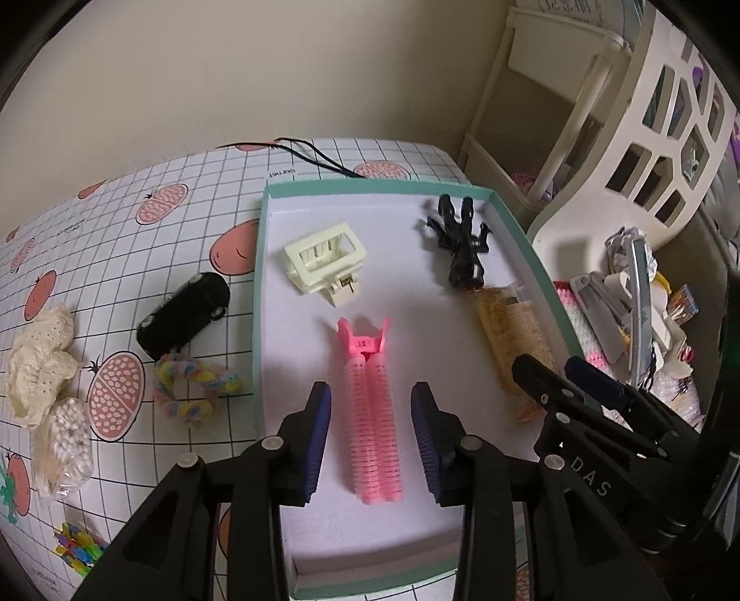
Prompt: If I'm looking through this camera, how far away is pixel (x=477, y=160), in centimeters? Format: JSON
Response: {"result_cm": 40.1}

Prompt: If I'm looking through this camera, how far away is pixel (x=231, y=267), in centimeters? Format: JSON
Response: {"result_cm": 20.5}

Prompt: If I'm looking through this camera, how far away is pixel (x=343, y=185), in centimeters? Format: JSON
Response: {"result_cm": 23.4}

